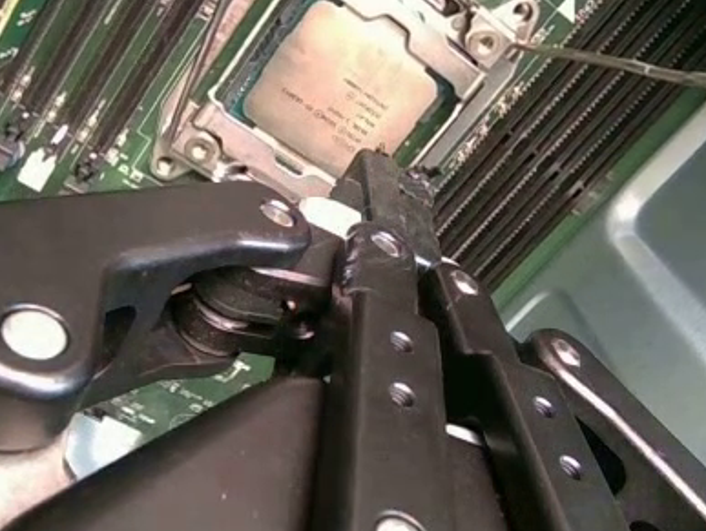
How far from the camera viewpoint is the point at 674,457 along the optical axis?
106 millimetres

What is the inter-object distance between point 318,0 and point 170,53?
0.140ft

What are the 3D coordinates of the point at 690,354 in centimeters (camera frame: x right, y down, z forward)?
(8.2, 2.2, 17.9)

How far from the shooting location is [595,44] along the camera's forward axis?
200 millimetres

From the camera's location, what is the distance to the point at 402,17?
18.6 centimetres

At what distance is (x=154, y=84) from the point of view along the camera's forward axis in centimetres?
19.6

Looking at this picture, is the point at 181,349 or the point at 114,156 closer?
the point at 181,349

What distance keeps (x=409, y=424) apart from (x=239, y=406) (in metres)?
0.019

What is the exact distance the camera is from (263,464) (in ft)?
0.243

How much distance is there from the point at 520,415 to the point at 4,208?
66 mm

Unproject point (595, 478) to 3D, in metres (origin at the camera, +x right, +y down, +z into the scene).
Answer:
(0.028, 0.025, 0.085)

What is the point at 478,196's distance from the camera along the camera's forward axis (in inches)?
8.77

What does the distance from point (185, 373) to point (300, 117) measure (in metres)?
0.103

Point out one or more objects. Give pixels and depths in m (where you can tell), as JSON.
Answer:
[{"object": "locking lever", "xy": [626, 64]}, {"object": "cpu", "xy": [336, 86], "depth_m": 0.194}]

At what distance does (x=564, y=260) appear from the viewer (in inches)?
9.24

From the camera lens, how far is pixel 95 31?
0.185 m

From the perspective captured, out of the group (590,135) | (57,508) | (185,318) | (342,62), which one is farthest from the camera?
(590,135)

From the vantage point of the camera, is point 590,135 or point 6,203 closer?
point 6,203
